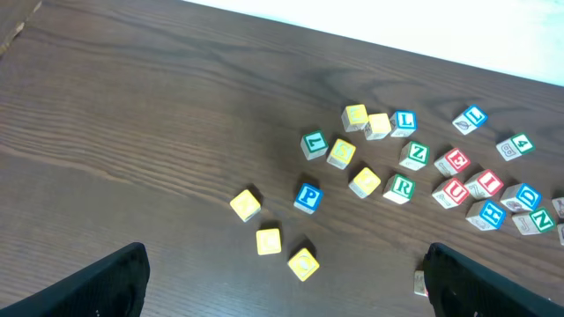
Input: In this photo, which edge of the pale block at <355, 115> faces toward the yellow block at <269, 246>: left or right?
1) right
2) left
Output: 2) left
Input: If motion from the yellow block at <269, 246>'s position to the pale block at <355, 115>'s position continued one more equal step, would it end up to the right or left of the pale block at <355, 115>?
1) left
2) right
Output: 2) right
